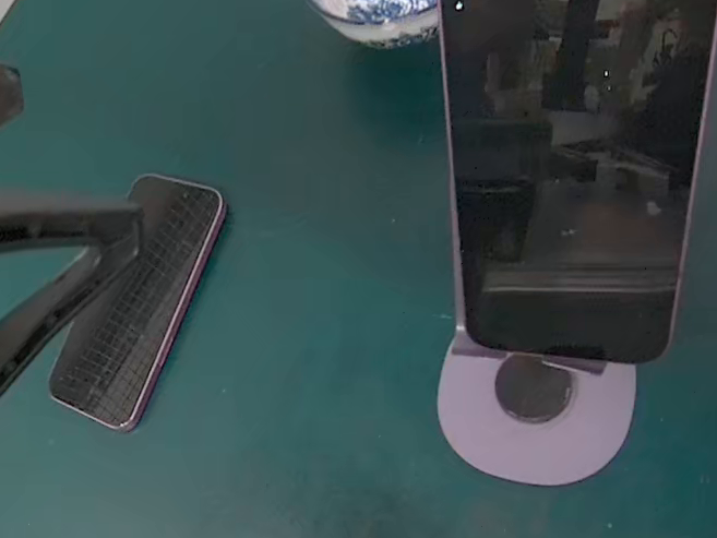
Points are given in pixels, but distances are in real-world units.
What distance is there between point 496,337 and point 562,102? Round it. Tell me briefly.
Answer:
Looks like 9 centimeters.
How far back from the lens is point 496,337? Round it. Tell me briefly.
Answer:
Roughly 31 centimeters.
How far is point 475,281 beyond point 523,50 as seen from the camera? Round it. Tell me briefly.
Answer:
Just about 5 centimeters.
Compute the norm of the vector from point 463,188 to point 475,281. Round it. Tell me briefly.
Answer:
4 centimeters
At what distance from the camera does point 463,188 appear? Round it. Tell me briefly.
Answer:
Estimated at 27 centimeters.
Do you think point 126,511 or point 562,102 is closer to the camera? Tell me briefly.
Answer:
It's point 562,102.
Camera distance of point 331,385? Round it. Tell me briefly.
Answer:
I'd estimate 39 centimeters.
